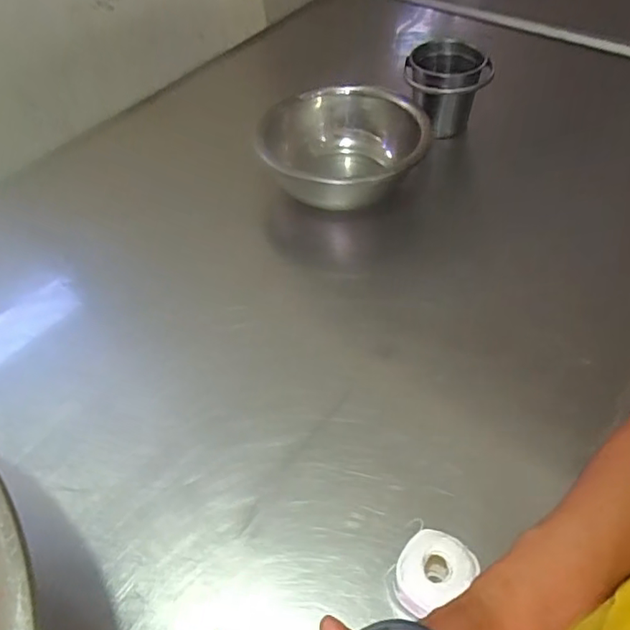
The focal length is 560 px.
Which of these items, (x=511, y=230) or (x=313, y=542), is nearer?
(x=313, y=542)

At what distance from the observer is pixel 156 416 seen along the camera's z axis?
28.01 inches

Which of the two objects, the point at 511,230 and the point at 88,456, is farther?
the point at 511,230

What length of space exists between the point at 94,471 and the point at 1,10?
131.4 cm

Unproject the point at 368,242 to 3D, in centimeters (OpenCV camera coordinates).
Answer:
(9.7, -13.2, 101.1)

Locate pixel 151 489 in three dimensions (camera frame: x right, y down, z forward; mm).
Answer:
(-192, 205, 653)

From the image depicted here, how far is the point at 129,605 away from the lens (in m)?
0.58

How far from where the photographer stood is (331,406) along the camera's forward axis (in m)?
0.71

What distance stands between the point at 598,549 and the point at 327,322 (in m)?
0.48

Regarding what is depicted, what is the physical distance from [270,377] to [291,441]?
0.320 ft

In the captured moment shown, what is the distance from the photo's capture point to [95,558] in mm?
606

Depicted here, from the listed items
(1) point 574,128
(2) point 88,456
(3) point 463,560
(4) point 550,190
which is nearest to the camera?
(3) point 463,560

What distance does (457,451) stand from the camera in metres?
0.67

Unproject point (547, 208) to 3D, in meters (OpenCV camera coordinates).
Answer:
(0.689, -0.316, 1.651)

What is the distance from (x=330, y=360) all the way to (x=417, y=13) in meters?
1.17

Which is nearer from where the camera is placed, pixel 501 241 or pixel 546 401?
pixel 546 401

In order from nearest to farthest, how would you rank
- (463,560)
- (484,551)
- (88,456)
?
(463,560) < (484,551) < (88,456)

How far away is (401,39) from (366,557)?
4.364 feet

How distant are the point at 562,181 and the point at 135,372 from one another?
4.471ft

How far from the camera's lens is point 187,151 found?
5.028 feet

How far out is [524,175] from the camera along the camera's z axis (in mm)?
1491

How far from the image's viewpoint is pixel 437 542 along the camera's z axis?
54.7 centimetres

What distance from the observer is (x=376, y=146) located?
1.05 metres
